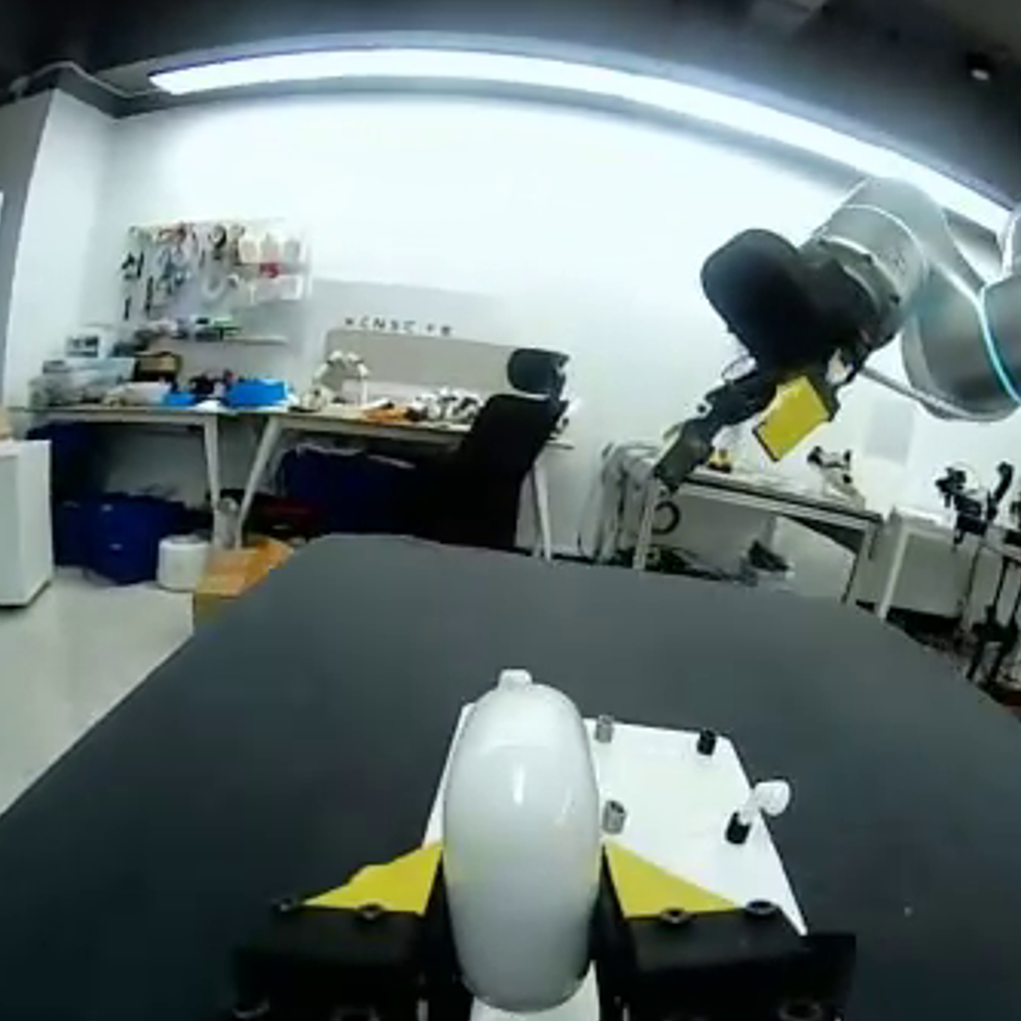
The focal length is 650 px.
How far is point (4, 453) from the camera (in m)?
1.730
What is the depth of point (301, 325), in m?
2.827
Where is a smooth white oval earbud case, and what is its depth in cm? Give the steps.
Pixel: (521, 808)
Opposite edges: (444, 842), (600, 842)
Apparent span = 600 − 444 = 156 px
Physical span ≈ 2.6 cm
Distance = focal length × physical span / apparent span = 650 × 2.6 / 156 = 10.8 cm
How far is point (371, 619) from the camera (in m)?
0.487
